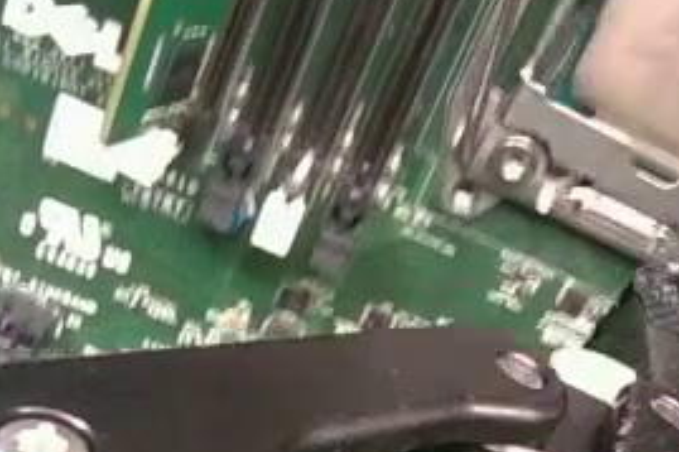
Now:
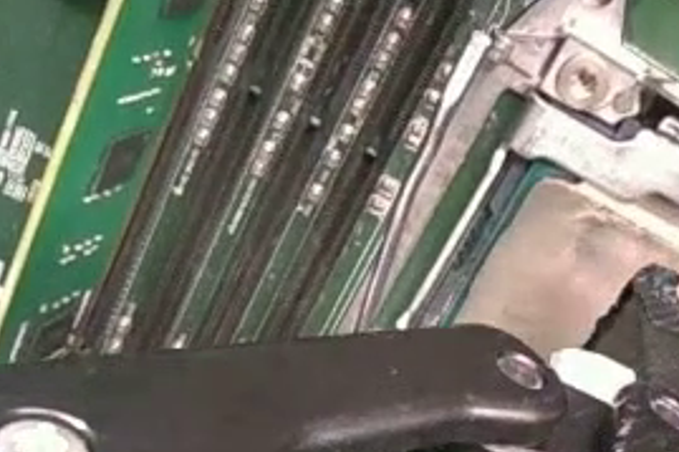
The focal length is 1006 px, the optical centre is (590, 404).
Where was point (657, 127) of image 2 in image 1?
out of view
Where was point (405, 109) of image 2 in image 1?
out of view
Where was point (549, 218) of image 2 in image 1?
out of view
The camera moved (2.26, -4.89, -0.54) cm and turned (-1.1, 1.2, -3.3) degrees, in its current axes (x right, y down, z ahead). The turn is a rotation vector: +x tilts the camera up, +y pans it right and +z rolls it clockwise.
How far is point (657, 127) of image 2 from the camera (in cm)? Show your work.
In image 1: out of view, so can't triangulate
Estimated depth ≈ 16.8 cm
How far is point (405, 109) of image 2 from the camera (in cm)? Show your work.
In image 1: out of view, so can't triangulate
Estimated depth ≈ 16.5 cm
